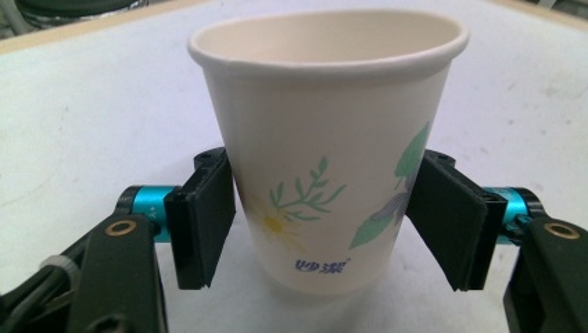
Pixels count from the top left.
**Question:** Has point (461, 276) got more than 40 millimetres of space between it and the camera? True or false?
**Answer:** true

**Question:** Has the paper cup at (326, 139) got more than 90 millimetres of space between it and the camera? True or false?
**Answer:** false

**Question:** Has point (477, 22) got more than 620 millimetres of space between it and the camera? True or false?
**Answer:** false

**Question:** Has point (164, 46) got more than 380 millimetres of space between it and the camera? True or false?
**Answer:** false

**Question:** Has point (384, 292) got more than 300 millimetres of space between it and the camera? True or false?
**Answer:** false

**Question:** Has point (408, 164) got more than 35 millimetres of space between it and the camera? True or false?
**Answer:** true

